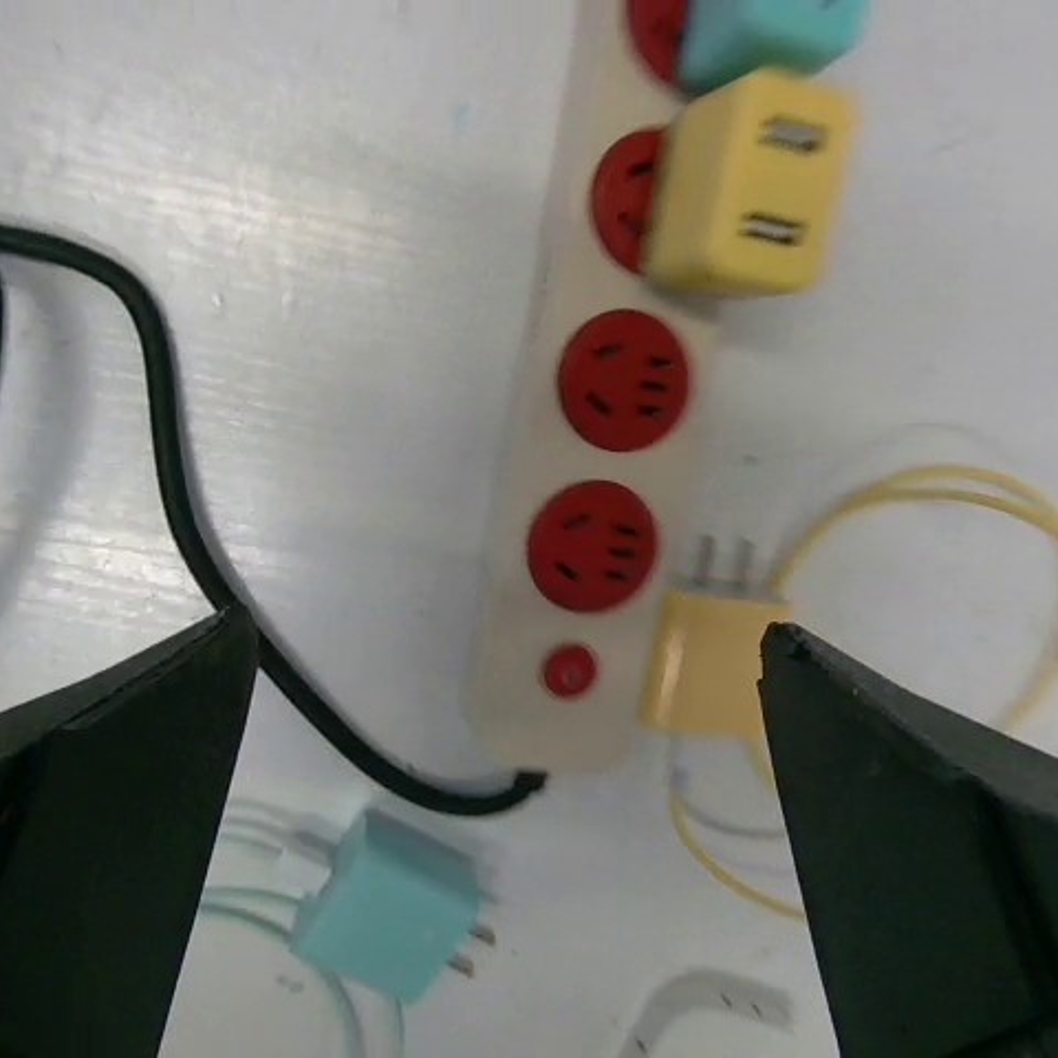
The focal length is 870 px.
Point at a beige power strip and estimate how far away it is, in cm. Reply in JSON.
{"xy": [578, 726], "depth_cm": 24.1}
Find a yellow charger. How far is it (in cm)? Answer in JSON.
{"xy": [754, 155], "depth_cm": 16.7}
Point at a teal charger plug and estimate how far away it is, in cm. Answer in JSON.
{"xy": [393, 920], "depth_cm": 24.9}
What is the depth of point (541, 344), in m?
0.223
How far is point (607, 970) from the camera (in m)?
0.297
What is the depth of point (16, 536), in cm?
23.3
